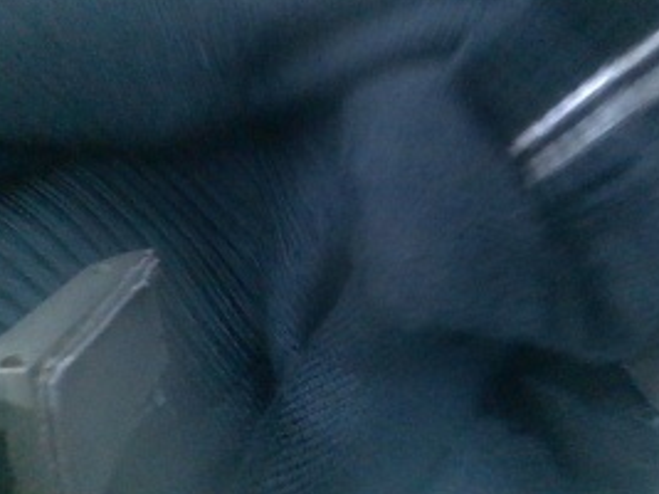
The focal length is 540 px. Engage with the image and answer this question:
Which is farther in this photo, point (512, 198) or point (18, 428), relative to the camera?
point (512, 198)

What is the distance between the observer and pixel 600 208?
3.38 inches

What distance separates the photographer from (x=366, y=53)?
0.428ft

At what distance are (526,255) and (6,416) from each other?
0.254 feet

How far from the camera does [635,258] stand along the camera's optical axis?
0.085 m

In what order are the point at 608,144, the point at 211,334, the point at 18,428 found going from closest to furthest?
1. the point at 18,428
2. the point at 608,144
3. the point at 211,334

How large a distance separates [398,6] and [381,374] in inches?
3.62

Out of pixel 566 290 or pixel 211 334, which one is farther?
pixel 211 334

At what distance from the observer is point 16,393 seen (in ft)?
0.204

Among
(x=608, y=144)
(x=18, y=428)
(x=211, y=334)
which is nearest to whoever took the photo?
(x=18, y=428)

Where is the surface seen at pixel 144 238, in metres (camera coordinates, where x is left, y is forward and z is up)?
(0.046, 0.134, 0.002)

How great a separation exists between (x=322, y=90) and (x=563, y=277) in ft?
0.248

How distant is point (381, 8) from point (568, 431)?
0.104 meters

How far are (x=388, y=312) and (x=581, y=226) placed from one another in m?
0.035

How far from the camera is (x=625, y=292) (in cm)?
8.5

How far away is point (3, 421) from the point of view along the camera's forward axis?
0.063 m

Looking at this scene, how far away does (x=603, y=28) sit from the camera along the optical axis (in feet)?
0.283

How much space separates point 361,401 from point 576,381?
1.53 inches

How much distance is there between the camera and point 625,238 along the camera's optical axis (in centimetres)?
8.5

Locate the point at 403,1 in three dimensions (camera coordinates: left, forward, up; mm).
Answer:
(-19, 133, 62)

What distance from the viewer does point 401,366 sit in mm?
92

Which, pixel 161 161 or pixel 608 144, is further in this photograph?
pixel 161 161

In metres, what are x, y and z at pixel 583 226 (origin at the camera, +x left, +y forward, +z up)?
(-0.042, 0.087, 0.003)
